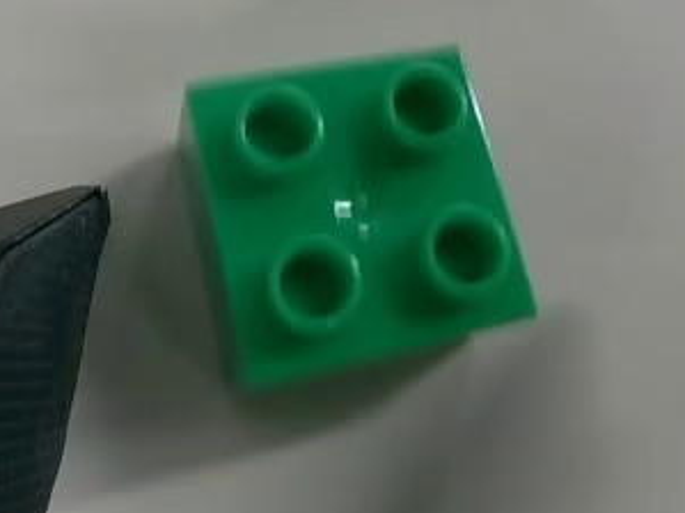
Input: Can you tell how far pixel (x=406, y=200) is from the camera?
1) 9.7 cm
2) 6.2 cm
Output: 1
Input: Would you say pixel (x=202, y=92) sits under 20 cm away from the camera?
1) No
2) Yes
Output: 2
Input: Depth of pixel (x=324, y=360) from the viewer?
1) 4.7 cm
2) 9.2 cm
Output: 2
